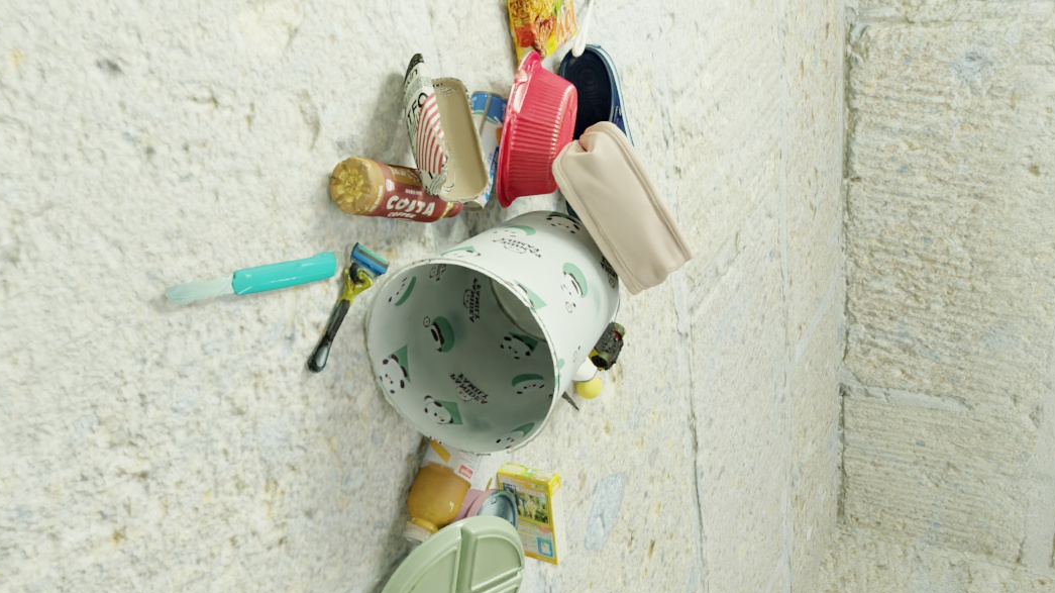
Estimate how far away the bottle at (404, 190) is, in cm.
98.8
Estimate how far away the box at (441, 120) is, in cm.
98.3
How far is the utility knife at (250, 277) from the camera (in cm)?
86.0
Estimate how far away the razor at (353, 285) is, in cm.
95.6
